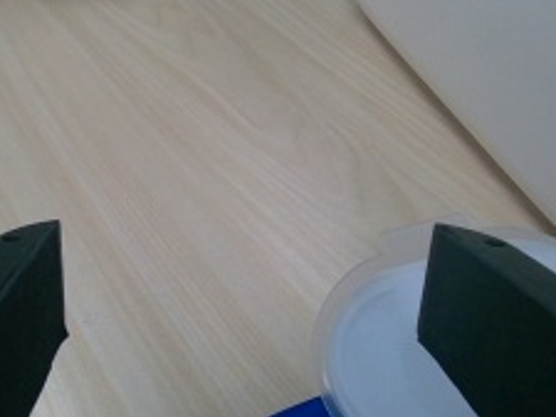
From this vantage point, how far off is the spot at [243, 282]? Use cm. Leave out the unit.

21.9

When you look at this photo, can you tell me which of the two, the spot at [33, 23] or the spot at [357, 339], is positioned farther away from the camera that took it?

spot at [33, 23]

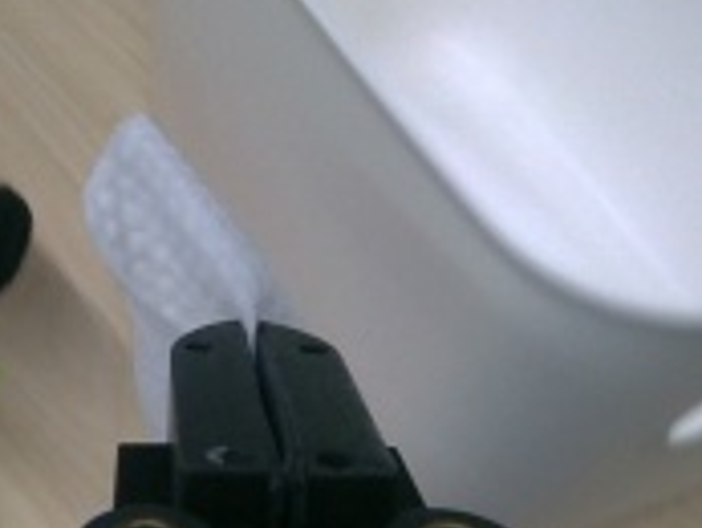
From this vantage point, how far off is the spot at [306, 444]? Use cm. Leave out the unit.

7.9

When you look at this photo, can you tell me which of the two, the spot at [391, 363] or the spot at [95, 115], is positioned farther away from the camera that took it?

spot at [95, 115]

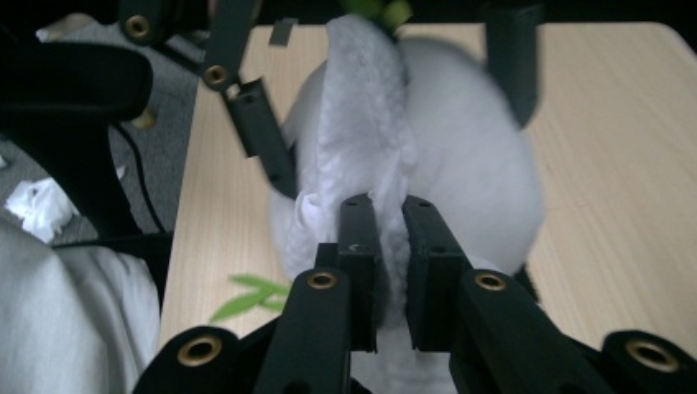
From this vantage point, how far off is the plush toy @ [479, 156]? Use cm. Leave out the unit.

10.4

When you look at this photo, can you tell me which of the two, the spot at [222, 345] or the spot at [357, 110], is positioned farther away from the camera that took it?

spot at [357, 110]

